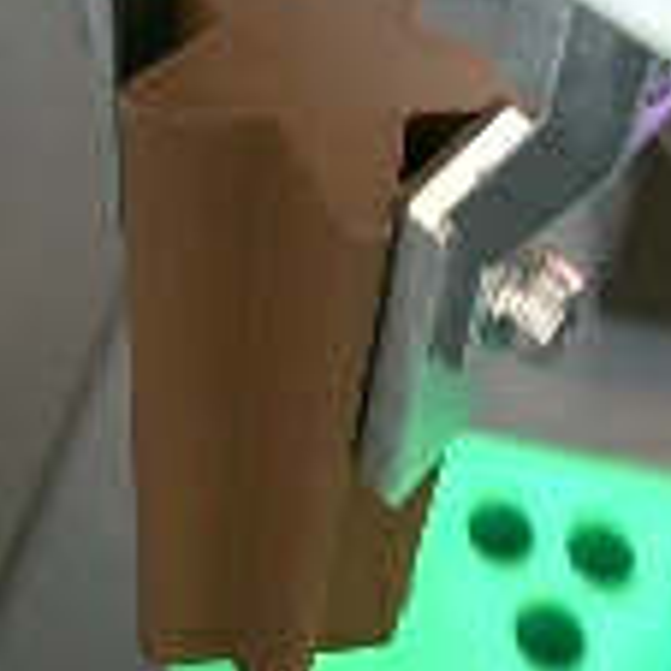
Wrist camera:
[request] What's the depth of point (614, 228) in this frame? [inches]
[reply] Estimated at 19in.
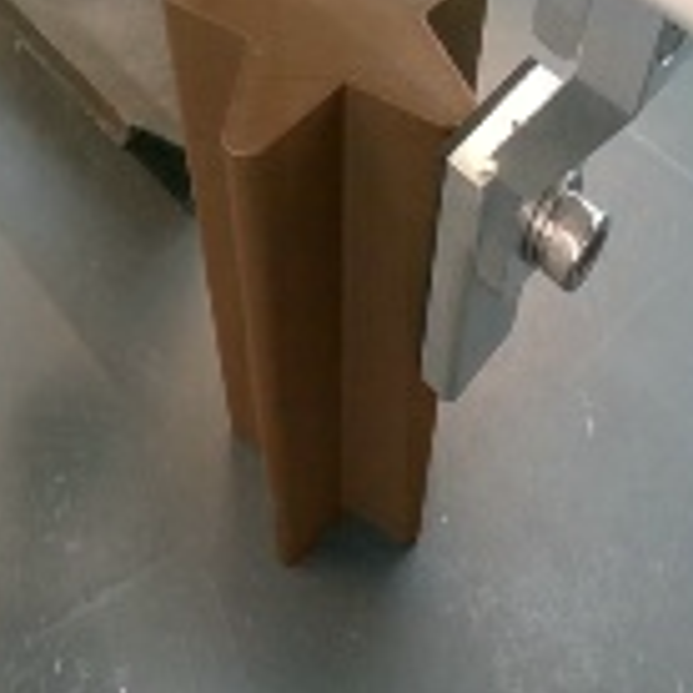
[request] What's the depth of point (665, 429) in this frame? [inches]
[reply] Estimated at 8in.
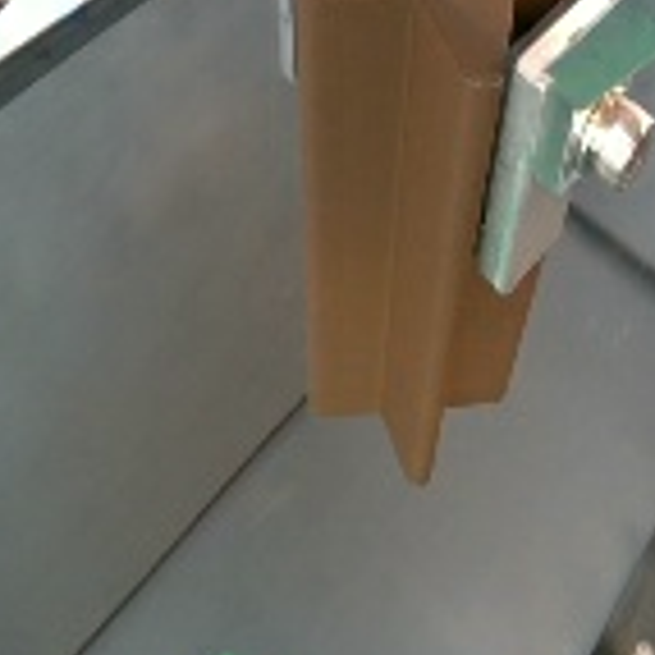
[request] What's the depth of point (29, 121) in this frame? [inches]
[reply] Estimated at 15in.
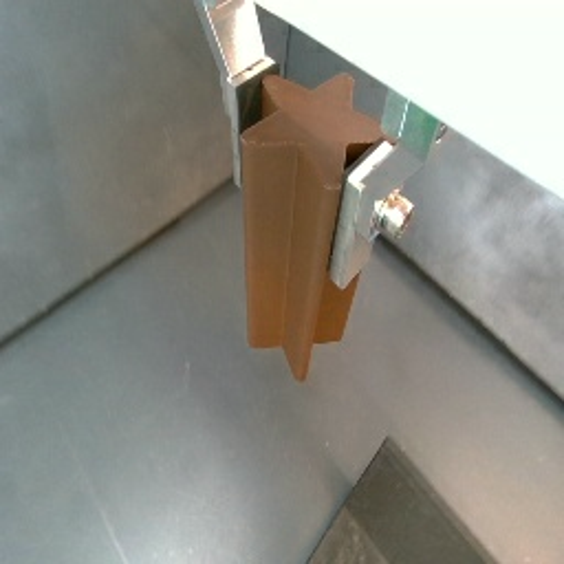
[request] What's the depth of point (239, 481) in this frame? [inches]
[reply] Estimated at 8in.
